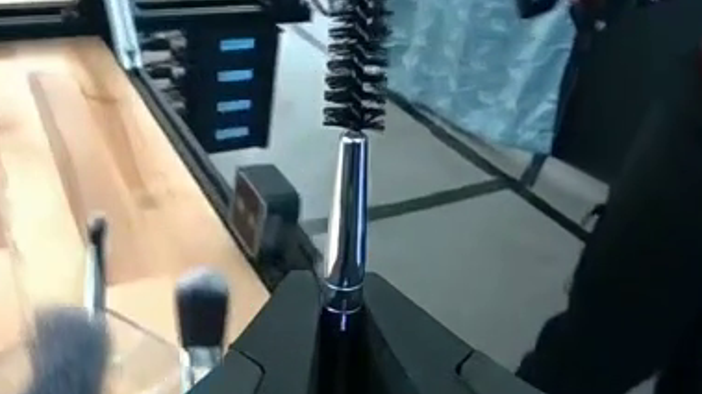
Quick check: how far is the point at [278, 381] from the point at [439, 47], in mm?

2510 mm

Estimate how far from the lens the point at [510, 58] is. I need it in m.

2.265 m

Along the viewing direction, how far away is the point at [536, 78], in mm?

2222 mm

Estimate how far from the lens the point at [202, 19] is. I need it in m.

0.728 m

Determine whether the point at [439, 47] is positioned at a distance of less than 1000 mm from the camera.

no

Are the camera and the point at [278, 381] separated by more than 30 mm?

yes

